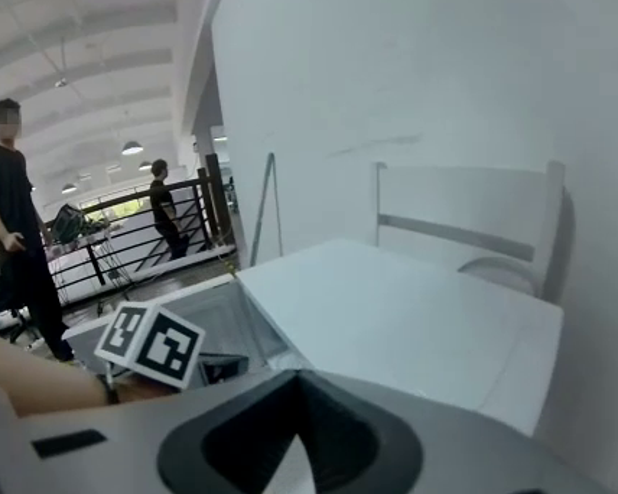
Input: From the camera, how far is the spot at (276, 130)? Tell me briefly.
Output: The camera sees the spot at (276, 130) at a depth of 771 mm.
Input: From the camera, how far is the spot at (373, 174)? Tell me briefly.
Output: The camera sees the spot at (373, 174) at a depth of 446 mm.
Input: From the camera, how far is the spot at (133, 122)? Tell me briefly.
Output: The camera sees the spot at (133, 122) at a depth of 3899 mm.
Input: From the camera, how far is the spot at (159, 123)? Tell me briefly.
Output: The camera sees the spot at (159, 123) at a depth of 4211 mm.
Input: From the camera, how far is the spot at (159, 103)? Tell me briefly.
Output: The camera sees the spot at (159, 103) at a depth of 3883 mm.
Input: From the camera, how far is the spot at (396, 262)? Tell me briefly.
Output: The camera sees the spot at (396, 262) at a depth of 342 mm.
Input: How far does the spot at (159, 103) sit from the spot at (133, 122)? Tell me briefly.
Output: The spot at (133, 122) and the spot at (159, 103) sit about 791 mm from each other.
